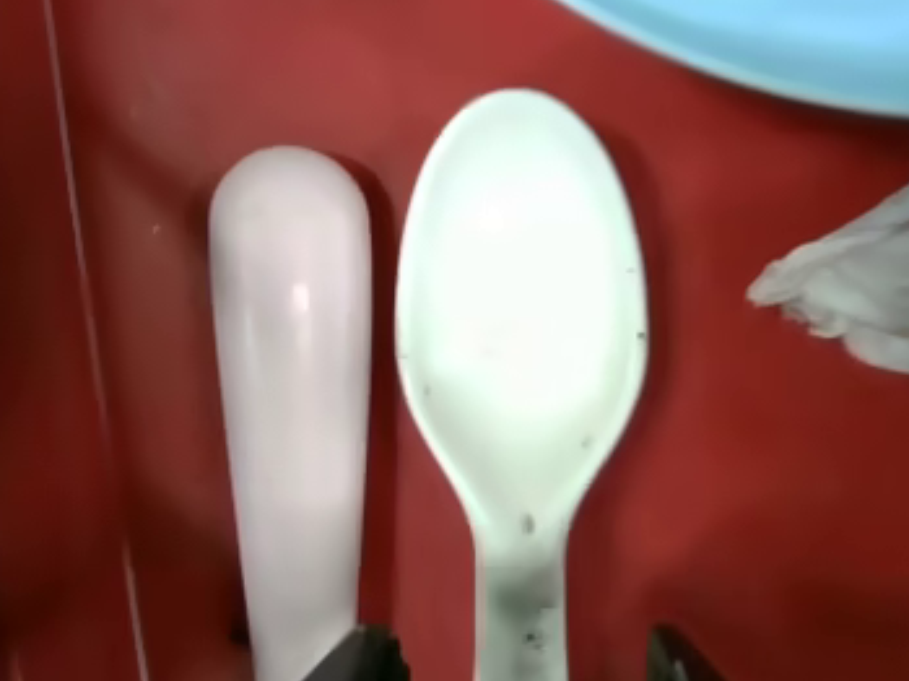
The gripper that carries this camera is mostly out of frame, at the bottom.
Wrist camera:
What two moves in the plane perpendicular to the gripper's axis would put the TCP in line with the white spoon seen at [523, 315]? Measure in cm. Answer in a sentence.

Aligning the claw with the white spoon seen at [523, 315] in gripper coordinates takes 0.1 cm to the right and 2.9 cm up.

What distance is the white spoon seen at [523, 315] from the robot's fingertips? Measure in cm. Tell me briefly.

Around 4.4 cm to the white spoon seen at [523, 315].

